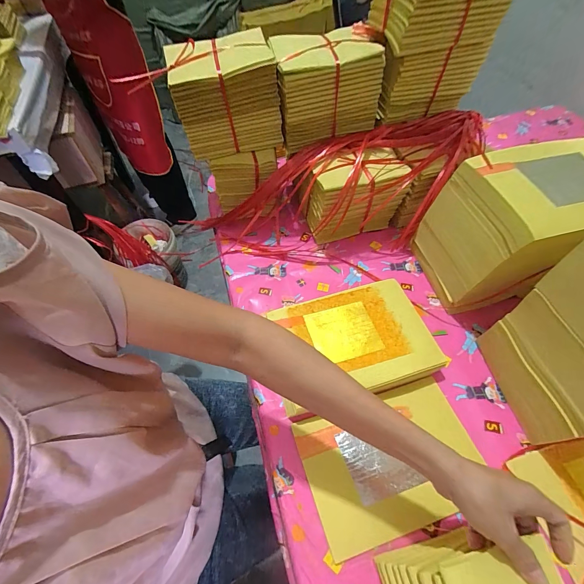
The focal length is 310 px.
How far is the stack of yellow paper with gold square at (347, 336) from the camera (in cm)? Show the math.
Opposite edges: (265, 315), (448, 363)
Actual size: about 29.9 cm
Size in pixels = sqrt((448 - 265)^2 + (363 - 315)^2) = 189 px
Depth = focal length * actual size / size in pixels = 310 * 29.9 / 189 = 49.0 cm
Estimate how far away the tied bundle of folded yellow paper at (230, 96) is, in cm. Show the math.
Opposite edges: (216, 38), (233, 155)
Actual size: about 20.1 cm
Size in pixels = sqrt((233 - 216)^2 + (155 - 38)^2) = 118 px
Depth = focal length * actual size / size in pixels = 310 * 20.1 / 118 = 52.8 cm
